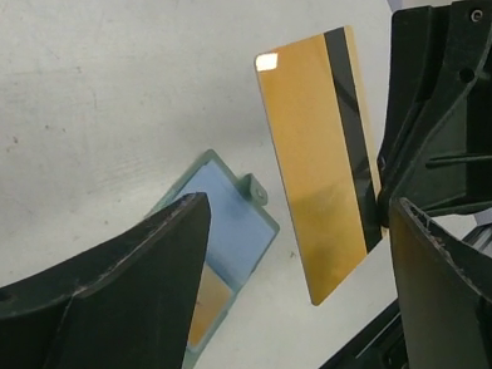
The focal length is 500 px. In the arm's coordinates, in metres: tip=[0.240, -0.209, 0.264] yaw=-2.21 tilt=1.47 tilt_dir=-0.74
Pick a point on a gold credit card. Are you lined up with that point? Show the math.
Gold credit card: at (311, 88)
Where the gripper would land if it went straight down: (295, 208)
Error right in the image ≈ -0.008 m (as if seen from straight overhead; perspective puts the point's pixel right of the landing spot)
Error up in the image ≈ 0.034 m
Image right, in the arm's axes = (cos(yaw), sin(yaw)) = (cos(-2.21), sin(-2.21)) = (-0.597, -0.803)
Image up, in the arm's axes = (-sin(yaw), cos(yaw)) = (0.803, -0.597)
Move = error right * image right + error up * image up = -0.008 * (-0.597, -0.803) + 0.034 * (0.803, -0.597) = (0.032, -0.014) m
Goal = tip + move = (0.240, -0.209) + (0.032, -0.014) = (0.272, -0.223) m
Distance to move = sqrt(0.032^2 + (-0.014)^2) = 0.035 m
Lined up (within 0.02 m)? 0.035 >= 0.02, so no
